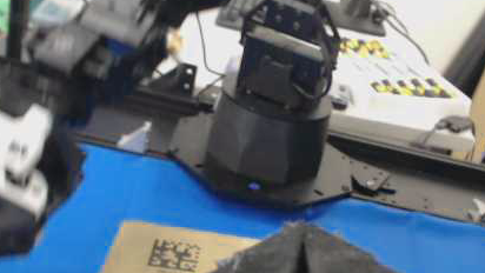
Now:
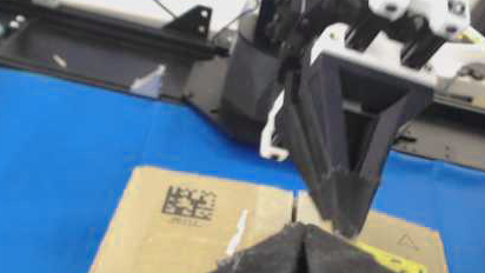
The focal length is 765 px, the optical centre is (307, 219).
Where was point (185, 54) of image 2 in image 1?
[170, 111]
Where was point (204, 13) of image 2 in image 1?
[189, 71]
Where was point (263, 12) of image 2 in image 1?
[245, 71]
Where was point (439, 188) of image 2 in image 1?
[418, 239]
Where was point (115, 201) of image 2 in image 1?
[103, 254]
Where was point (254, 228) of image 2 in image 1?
out of view
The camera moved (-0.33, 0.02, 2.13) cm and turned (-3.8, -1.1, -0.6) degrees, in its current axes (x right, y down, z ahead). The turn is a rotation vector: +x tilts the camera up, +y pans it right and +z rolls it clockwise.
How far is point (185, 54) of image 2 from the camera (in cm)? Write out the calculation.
In image 1: (170, 111)
Lens distortion: small
With the camera's turn undone = (170, 111) rotated by (3.8, 1.1, 0.6) degrees = (185, 58)
Shift in y = 58 - 54 = 4 px, too small to triangulate
Depth ≈ 90.5 cm
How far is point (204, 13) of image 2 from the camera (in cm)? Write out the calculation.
In image 1: (189, 71)
Lens distortion: small
With the camera's turn undone = (189, 71) rotated by (3.8, 1.1, 0.6) degrees = (204, 17)
Shift in y = 17 - 13 = 4 px, too small to triangulate
Depth ≈ 95.4 cm
